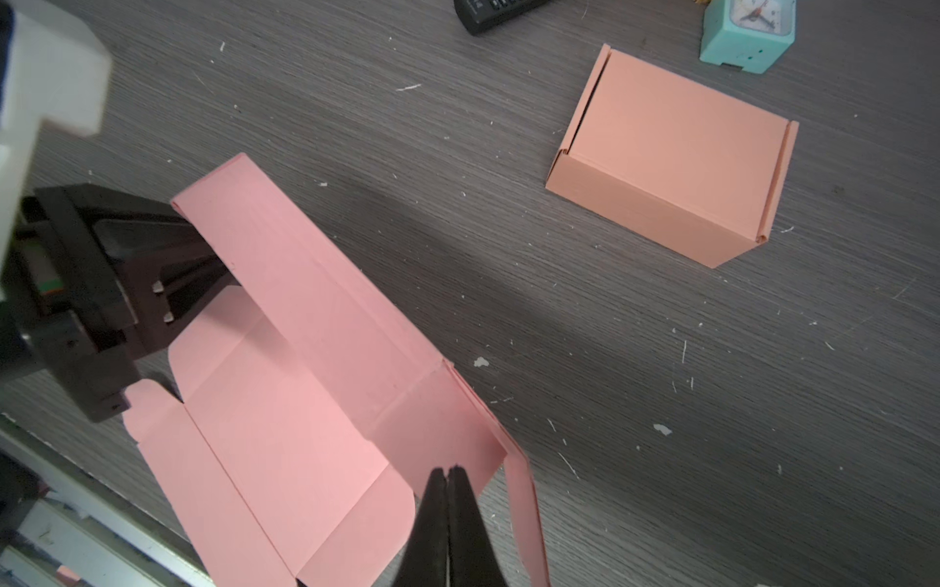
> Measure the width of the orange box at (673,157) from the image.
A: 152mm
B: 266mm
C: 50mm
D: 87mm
A
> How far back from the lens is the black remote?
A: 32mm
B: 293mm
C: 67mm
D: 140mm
B
